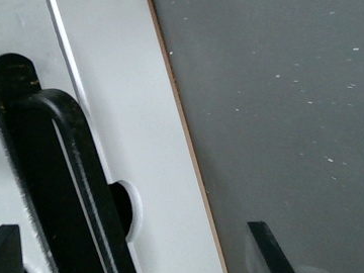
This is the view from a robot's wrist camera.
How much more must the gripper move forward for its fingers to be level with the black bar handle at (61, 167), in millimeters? Something like 14 millimeters.
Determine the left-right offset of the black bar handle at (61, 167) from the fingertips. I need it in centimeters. Approximately 3.4 centimeters left.
